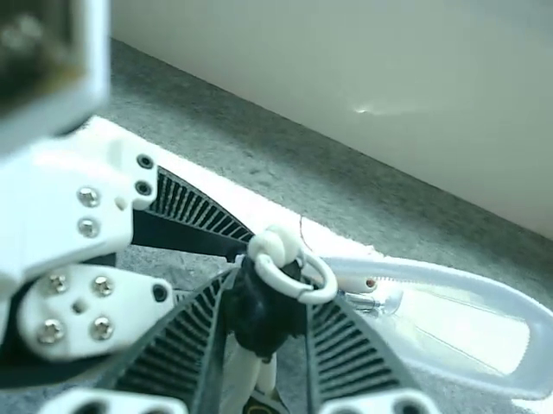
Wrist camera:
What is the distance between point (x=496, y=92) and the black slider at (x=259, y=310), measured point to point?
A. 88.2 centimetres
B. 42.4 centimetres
B
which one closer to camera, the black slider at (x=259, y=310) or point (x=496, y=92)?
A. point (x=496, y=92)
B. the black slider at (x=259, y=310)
B
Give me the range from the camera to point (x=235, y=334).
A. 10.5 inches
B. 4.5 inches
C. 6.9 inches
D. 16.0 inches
B
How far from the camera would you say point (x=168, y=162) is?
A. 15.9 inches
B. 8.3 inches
A
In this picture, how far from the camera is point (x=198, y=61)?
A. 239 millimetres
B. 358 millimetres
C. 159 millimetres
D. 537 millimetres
D
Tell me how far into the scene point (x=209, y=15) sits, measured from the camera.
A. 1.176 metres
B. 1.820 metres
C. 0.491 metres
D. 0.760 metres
C
